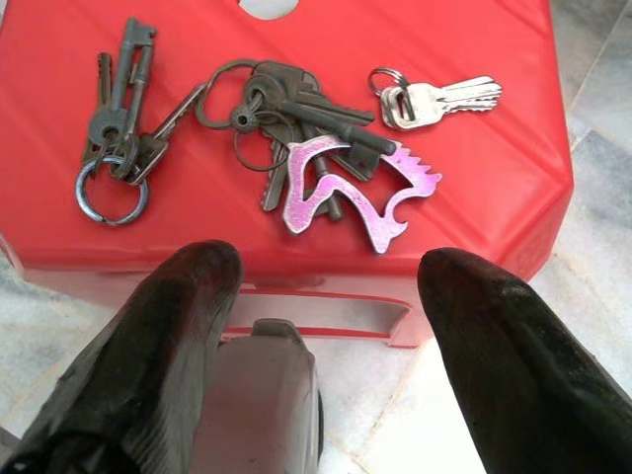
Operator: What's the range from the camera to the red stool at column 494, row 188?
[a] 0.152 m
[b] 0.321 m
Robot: [a] 0.152 m
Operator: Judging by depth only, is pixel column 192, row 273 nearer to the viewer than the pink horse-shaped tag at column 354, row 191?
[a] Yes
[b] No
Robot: [a] Yes
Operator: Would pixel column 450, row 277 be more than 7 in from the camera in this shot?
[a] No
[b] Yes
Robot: [a] No
